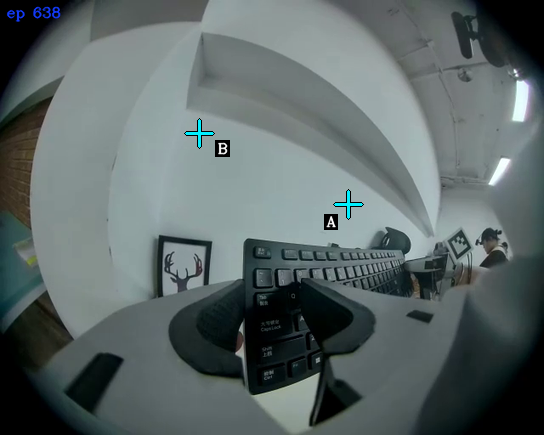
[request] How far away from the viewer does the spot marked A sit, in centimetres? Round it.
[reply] approx. 56 centimeters
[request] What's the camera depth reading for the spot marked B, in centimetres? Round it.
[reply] approx. 31 centimeters
